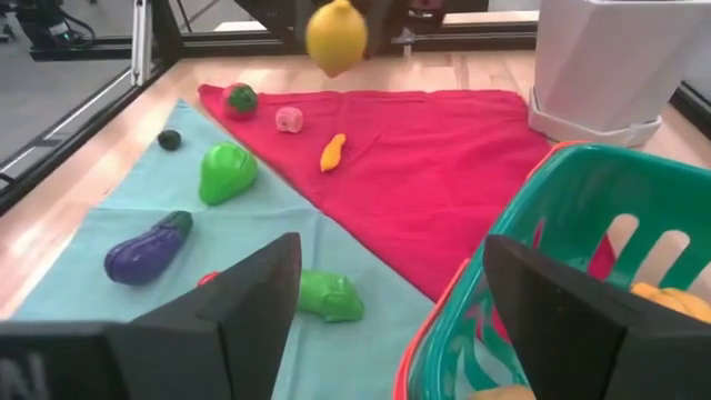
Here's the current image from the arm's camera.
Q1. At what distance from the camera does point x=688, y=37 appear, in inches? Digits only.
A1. 11.2

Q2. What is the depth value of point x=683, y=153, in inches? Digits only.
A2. 13.9

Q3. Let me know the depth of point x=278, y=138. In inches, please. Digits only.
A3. 16.4

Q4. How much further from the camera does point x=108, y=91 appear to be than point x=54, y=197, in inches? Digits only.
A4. 7.1

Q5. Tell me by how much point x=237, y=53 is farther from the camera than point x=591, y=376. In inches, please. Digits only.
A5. 22.5

